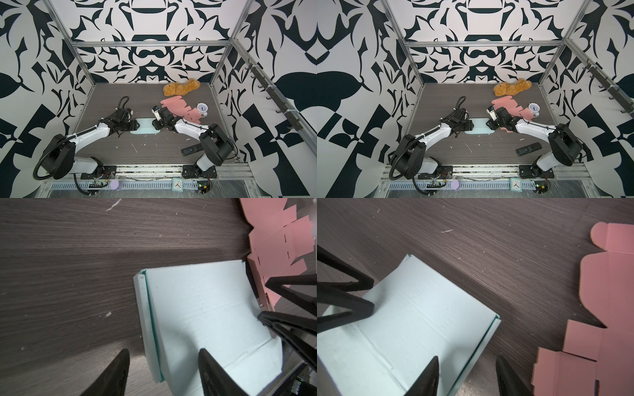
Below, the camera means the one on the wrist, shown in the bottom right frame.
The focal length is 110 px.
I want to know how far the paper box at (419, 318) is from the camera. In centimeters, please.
12.0 centimeters
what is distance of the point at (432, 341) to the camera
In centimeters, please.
11.0 centimeters
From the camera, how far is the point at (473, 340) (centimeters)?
11.5 centimeters
